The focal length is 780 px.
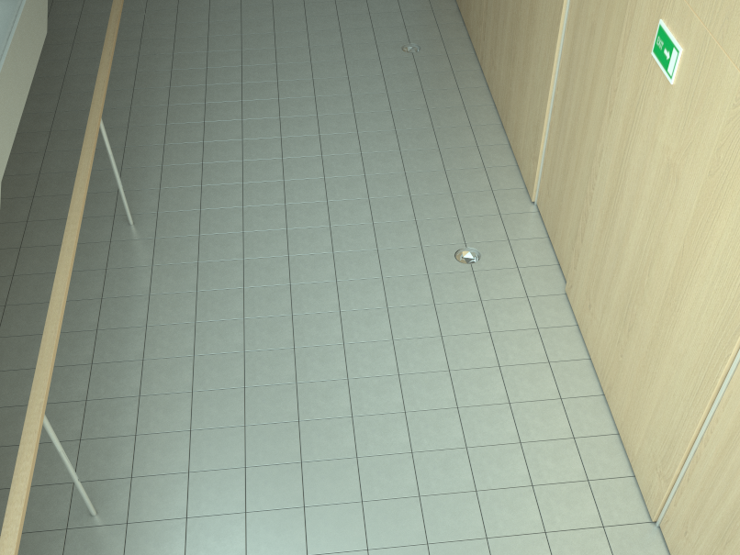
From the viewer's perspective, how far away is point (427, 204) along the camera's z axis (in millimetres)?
6440

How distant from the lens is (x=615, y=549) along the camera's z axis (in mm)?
3893

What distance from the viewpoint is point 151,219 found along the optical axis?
634 cm

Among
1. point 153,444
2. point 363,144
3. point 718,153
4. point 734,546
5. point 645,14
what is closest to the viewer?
point 734,546

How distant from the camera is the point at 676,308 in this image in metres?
3.82

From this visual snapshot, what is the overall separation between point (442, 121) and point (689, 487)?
4.47m

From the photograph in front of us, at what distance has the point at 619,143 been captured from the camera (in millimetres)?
4600

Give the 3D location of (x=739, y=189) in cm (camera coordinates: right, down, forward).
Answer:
(146, -33, 329)

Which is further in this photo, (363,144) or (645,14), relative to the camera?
(363,144)

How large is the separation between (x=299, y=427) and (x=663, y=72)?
2.59 metres

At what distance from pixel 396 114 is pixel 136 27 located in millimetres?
3069

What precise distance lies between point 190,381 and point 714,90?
10.6 ft

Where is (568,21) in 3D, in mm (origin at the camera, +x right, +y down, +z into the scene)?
(1256, -1530, 5581)

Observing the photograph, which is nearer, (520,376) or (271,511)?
(271,511)

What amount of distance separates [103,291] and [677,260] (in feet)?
12.4

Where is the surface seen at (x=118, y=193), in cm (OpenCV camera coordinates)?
(-195, -61, 663)

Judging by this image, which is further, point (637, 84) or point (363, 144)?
point (363, 144)

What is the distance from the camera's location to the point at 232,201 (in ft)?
21.4

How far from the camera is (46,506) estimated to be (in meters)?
4.21

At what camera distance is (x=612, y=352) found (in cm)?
465

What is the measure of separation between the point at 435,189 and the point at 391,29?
2.78 meters

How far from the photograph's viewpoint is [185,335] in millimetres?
5305

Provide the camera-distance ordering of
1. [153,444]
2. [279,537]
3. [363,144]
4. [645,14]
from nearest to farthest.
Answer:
[279,537] < [645,14] < [153,444] < [363,144]
